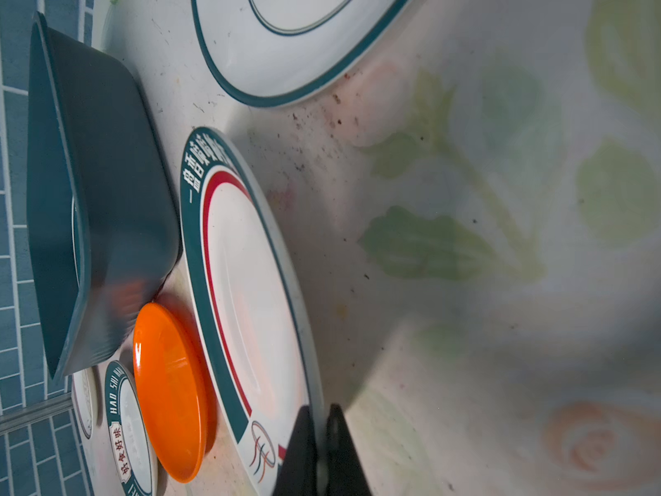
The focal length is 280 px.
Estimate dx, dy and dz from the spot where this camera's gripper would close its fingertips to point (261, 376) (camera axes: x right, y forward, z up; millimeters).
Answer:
(-37, 76, -20)

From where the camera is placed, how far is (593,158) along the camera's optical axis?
0.08 metres

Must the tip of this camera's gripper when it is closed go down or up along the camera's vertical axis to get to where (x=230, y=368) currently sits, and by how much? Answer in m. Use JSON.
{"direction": "down", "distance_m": 0.023}

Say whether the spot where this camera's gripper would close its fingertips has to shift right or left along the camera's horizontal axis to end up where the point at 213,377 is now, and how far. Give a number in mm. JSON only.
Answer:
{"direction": "left", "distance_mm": 78}

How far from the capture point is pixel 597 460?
0.278 ft

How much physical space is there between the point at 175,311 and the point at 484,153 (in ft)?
0.90

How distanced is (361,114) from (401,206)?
4.3 cm

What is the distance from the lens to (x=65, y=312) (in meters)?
0.40

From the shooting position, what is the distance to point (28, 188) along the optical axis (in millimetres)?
366

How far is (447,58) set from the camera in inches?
4.15

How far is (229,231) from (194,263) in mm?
43

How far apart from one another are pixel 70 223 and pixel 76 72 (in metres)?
0.31

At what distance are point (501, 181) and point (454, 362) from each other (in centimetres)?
6.4

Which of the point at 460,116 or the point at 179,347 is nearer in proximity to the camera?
the point at 460,116

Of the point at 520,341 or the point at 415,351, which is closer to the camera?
the point at 520,341

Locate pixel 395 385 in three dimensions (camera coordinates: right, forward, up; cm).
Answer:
(2.8, 12.4, -5.7)

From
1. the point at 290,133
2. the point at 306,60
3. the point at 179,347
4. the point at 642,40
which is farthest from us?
the point at 179,347

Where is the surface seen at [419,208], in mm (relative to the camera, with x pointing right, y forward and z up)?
(35, 114, 14)

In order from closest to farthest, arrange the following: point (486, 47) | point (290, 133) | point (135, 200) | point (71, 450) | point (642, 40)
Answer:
point (642, 40), point (486, 47), point (290, 133), point (135, 200), point (71, 450)

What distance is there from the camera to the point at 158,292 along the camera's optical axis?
284 mm

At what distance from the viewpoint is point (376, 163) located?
125 millimetres

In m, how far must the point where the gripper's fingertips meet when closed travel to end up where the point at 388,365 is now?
0.05

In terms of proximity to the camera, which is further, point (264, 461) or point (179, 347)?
point (179, 347)

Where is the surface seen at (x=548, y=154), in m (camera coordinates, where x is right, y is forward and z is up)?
(0.066, 0.089, 0.026)

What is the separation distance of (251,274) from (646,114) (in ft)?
0.54

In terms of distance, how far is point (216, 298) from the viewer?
7.38 inches

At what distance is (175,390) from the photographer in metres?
0.26
